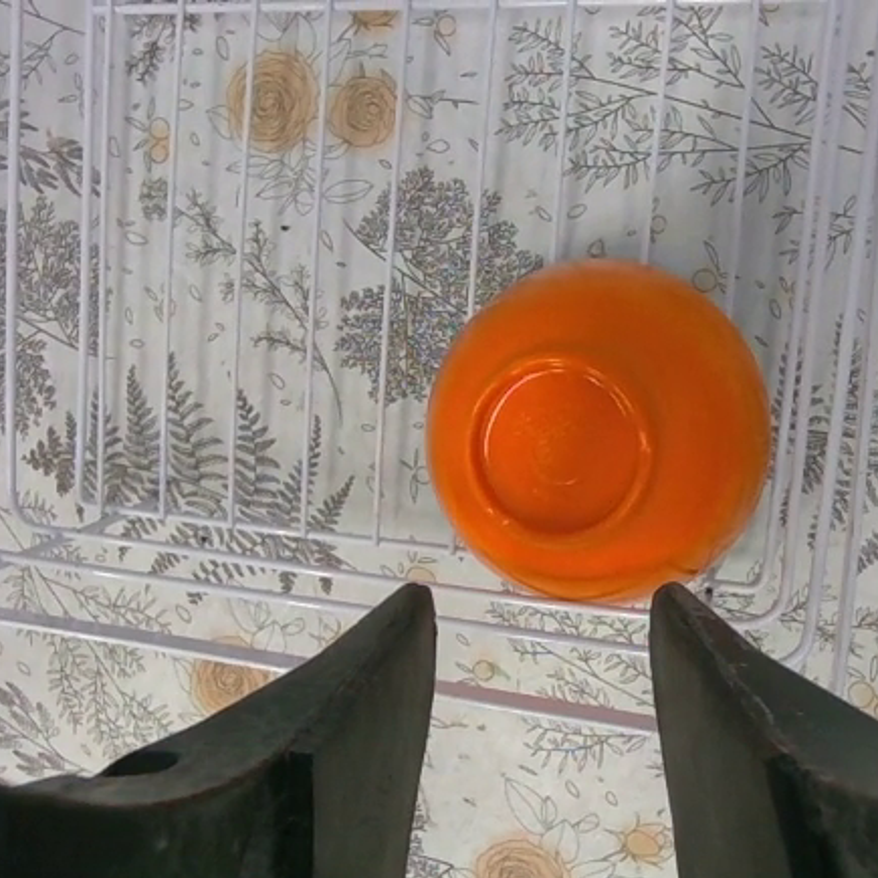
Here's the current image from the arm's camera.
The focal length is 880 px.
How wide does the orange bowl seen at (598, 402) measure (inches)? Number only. 4.0
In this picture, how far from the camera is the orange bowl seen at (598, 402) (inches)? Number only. 9.6
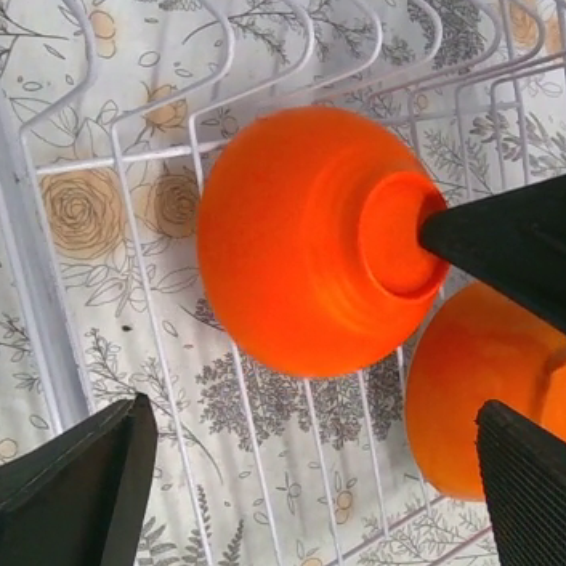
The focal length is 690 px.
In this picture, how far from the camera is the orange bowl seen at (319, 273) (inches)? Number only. 9.4
